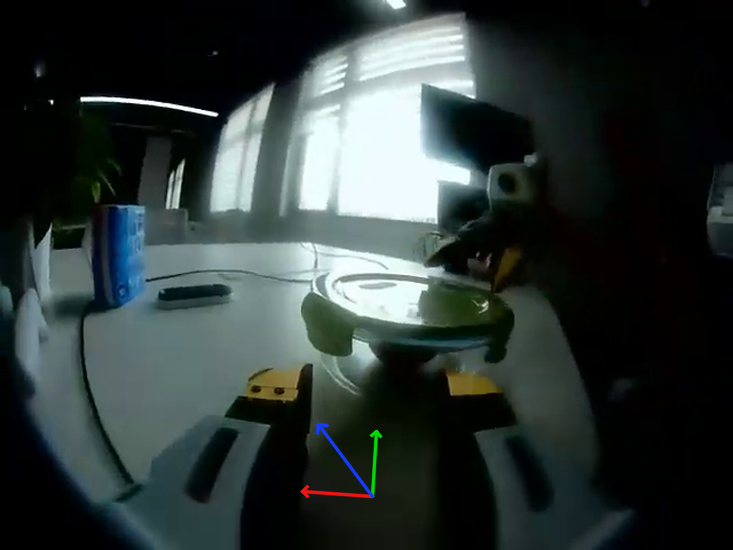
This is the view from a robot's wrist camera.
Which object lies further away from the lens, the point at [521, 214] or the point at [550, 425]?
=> point at [521, 214]
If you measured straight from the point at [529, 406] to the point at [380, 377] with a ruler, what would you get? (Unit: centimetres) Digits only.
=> 13.4
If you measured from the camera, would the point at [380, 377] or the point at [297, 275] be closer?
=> point at [380, 377]
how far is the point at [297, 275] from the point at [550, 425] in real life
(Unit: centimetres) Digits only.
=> 52.3
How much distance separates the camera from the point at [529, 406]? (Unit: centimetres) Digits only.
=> 14.6
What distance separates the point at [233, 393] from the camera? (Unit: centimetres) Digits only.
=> 13.4
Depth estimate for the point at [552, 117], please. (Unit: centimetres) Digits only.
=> 83.8
